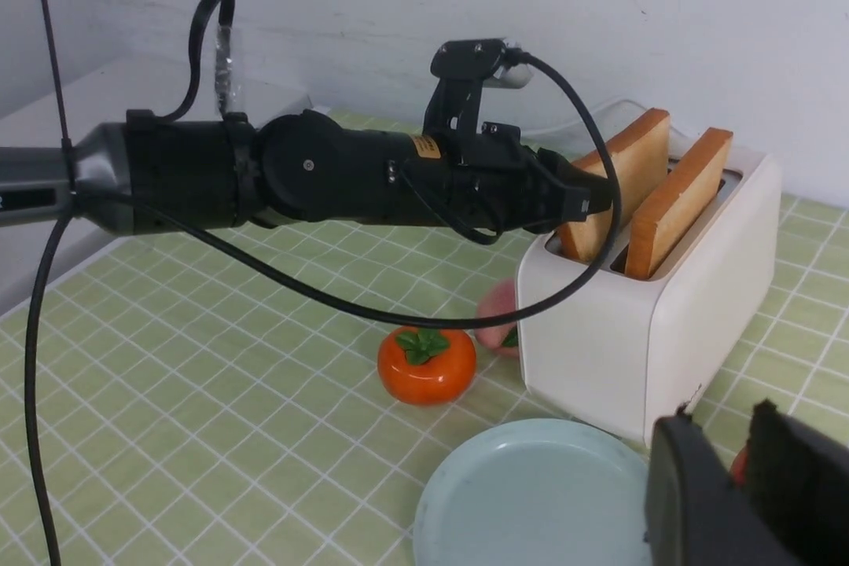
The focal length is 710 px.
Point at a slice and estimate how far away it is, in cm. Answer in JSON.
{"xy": [665, 217], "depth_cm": 45.1}
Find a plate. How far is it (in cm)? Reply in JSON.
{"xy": [536, 490], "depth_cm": 55.8}
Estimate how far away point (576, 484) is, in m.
0.553
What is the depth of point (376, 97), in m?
1.170
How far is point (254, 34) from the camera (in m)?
1.301
